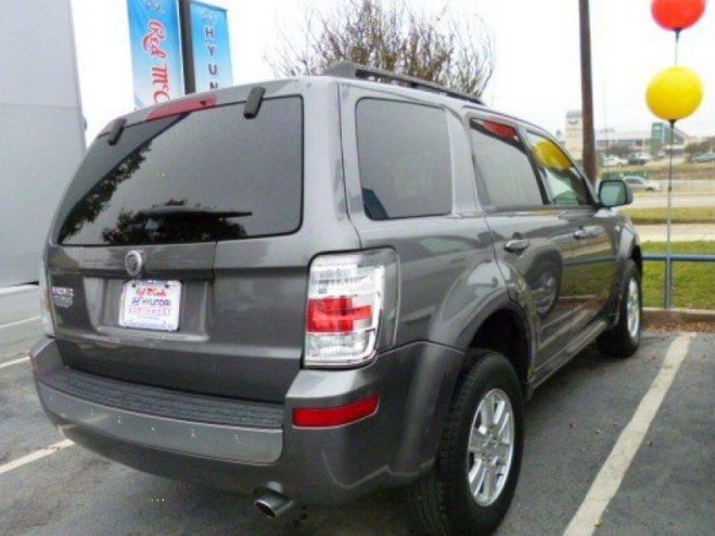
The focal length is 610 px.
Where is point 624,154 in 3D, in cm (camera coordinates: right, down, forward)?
(1762, -747, 4030)

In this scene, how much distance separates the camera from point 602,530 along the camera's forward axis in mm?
2594

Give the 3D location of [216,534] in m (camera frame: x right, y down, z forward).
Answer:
(-0.64, 1.20, 2.75)

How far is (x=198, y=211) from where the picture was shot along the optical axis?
2.19m

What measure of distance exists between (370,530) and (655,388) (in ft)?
8.31

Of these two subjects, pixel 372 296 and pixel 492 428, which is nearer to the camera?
pixel 372 296

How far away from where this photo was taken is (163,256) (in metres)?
2.17

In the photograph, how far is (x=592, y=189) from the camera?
4479mm

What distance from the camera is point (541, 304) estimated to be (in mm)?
3058

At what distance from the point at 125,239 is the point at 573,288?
2.46 meters

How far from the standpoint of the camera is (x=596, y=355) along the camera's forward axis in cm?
508

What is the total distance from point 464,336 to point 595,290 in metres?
2.03

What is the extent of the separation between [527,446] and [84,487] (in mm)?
2431

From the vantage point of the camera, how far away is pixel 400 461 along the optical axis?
81.4 inches

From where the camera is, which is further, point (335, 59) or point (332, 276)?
point (335, 59)

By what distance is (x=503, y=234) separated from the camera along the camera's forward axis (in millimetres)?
2744

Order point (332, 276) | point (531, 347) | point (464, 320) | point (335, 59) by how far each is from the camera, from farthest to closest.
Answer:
point (335, 59), point (531, 347), point (464, 320), point (332, 276)

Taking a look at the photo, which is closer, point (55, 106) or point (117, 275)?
point (117, 275)

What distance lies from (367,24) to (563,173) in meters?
9.34

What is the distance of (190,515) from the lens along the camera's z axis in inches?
115

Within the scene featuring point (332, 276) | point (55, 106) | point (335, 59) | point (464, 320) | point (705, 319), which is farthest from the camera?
point (335, 59)

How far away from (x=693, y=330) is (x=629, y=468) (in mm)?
3098

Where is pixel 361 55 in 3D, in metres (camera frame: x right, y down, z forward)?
(0.09, -4.24, 12.38)
